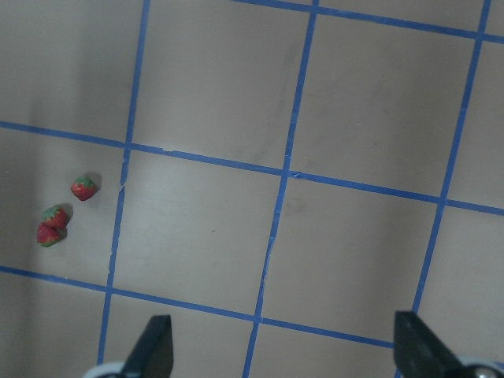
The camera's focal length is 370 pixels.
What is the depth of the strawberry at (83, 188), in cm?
53.1
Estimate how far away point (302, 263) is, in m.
0.561
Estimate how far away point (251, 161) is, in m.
0.549
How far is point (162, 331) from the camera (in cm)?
13.2
